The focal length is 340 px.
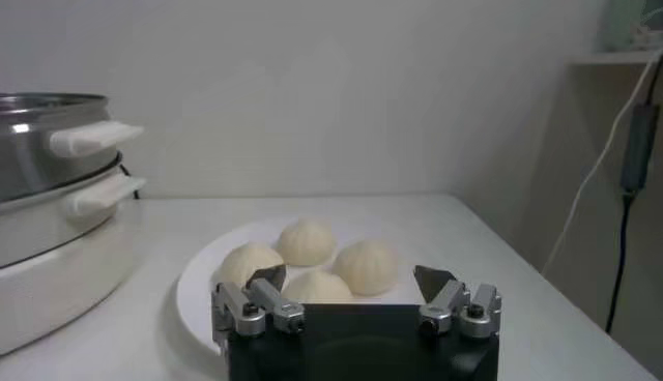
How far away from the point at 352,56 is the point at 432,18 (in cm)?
15.4

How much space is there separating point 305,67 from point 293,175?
20.9 centimetres

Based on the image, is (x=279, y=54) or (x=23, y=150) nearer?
(x=23, y=150)

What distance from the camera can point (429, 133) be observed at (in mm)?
687

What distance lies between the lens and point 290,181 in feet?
2.314

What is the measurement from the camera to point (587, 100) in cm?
68.7

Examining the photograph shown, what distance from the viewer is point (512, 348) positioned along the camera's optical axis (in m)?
0.338

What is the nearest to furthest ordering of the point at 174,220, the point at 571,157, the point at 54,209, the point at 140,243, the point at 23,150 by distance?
the point at 23,150 < the point at 54,209 < the point at 140,243 < the point at 174,220 < the point at 571,157

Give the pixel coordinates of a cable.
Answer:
(596,167)

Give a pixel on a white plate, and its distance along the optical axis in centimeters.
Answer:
(197, 295), 37.5 centimeters

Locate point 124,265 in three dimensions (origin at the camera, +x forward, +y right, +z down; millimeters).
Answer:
(429, -265, 89)

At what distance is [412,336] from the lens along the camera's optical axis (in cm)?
14.6

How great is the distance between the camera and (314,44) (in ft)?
1.992

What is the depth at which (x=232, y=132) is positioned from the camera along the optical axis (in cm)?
65.8

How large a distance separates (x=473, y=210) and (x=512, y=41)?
1.137 ft

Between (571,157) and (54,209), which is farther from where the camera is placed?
(571,157)

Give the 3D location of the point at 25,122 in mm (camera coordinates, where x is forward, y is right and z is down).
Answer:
(294, -267, -62)

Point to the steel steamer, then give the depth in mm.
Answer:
[41, 156], 307 mm

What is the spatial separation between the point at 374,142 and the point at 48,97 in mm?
512

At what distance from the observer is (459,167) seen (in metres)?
0.723
